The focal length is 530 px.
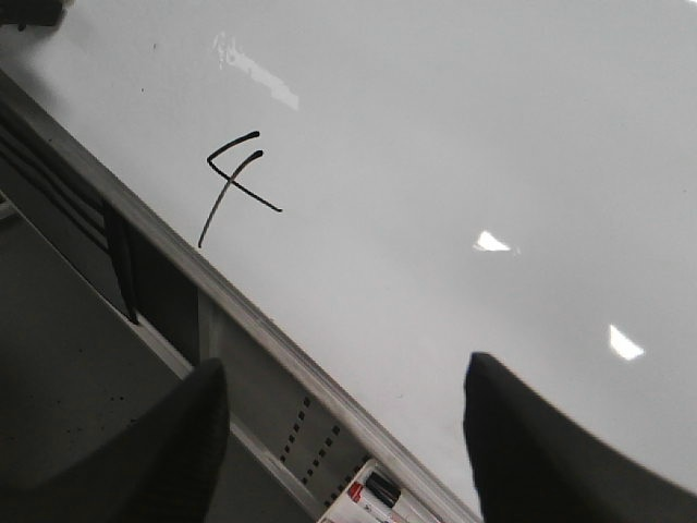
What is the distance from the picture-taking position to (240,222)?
1.288 feet

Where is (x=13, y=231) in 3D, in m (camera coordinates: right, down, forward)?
(-0.830, -0.045, 1.317)

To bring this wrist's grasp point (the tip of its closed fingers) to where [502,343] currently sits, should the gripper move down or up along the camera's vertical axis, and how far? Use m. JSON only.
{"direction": "down", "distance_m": 0.026}

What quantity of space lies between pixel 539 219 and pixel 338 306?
0.144 m

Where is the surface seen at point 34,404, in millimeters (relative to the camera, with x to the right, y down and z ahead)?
(-662, 321, 1118)

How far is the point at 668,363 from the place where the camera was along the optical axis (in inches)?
11.84

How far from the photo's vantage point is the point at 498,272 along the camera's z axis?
13.00 inches

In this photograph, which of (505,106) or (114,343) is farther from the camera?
(114,343)

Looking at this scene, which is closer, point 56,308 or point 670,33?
point 670,33

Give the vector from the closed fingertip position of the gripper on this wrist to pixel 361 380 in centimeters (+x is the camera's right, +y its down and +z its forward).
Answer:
(0.5, 5.8, 24.9)

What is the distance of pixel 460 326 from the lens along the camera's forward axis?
1.117 feet

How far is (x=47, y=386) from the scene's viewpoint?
3.751ft

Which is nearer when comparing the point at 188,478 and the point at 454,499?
the point at 188,478

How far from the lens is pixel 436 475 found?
0.352 metres

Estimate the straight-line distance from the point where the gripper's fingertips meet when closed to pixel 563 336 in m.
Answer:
0.238

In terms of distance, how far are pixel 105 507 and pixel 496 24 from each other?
326 mm

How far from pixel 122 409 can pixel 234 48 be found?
987 mm

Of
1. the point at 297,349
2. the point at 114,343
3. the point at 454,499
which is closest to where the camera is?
the point at 454,499

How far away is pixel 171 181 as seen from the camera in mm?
411

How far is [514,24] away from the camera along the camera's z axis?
317 mm

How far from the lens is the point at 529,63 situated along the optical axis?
0.315m

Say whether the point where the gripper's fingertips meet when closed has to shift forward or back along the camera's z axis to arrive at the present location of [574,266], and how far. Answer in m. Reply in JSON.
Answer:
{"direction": "forward", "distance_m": 0.198}

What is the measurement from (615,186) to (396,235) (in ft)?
0.431

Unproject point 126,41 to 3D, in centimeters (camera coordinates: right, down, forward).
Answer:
(-17.5, -16.1, 41.6)

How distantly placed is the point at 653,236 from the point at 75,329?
1.232 metres

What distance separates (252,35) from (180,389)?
1.099 feet

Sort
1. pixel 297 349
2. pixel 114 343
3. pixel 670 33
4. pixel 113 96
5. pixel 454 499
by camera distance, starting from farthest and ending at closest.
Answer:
pixel 114 343 → pixel 113 96 → pixel 297 349 → pixel 454 499 → pixel 670 33
